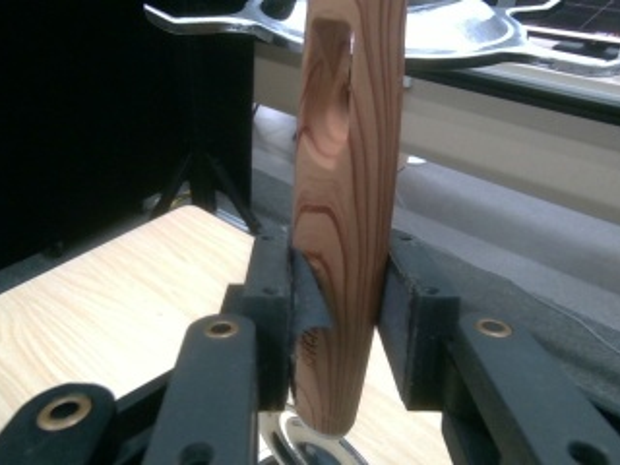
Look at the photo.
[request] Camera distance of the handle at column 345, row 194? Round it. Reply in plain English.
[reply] Maybe 0.09 m.
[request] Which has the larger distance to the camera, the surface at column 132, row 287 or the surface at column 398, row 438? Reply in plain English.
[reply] The surface at column 132, row 287 is further.
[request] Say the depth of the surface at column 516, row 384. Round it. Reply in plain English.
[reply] That's 0.06 m.
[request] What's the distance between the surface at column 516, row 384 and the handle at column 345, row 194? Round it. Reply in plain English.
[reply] Close to 0.04 m.
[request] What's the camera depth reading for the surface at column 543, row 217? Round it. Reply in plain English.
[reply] I'd say 2.38 m.
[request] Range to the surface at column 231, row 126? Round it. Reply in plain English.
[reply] That's 1.70 m.
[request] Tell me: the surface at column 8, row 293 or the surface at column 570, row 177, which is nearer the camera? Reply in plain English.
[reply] That would be the surface at column 8, row 293.
